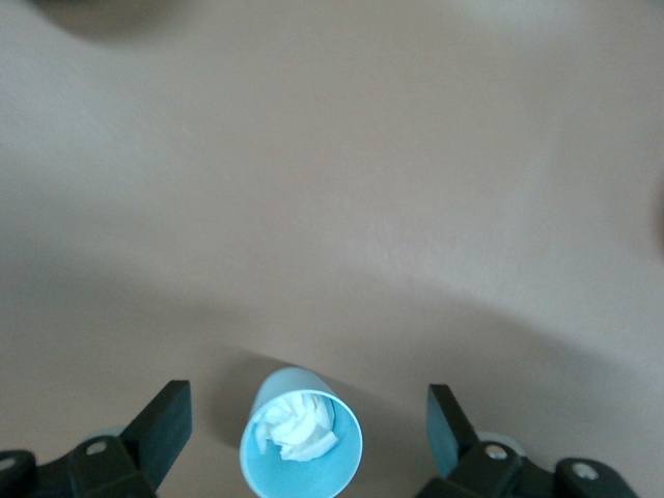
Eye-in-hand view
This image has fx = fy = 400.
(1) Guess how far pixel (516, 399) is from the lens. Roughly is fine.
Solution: It's roughly 36 centimetres from the lens.
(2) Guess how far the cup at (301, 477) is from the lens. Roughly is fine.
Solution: It's roughly 31 centimetres from the lens.
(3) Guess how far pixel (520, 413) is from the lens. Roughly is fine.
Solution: It's roughly 37 centimetres from the lens.
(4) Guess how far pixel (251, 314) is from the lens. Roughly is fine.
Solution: It's roughly 32 centimetres from the lens.
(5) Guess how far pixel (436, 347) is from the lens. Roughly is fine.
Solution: It's roughly 35 centimetres from the lens.
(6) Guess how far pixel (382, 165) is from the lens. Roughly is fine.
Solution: It's roughly 34 centimetres from the lens.
